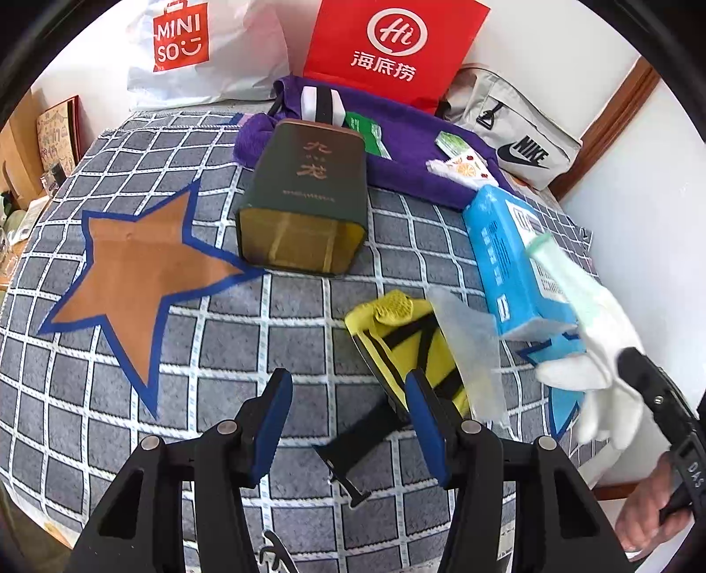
### Camera-to-point (262, 208) range? [cm] Round it. Spell it out.
fourteen centimetres

### At what distance from the camera does the dark green box at (308, 194) appear? [cm] Round it. Spell it out.
fifteen centimetres

### Would you say point (370, 471) lies more than 30 centimetres from where the camera is? (yes/no)
no

### Point (243, 363) vs point (546, 389): is the first one farther from the camera? (yes/no)
no

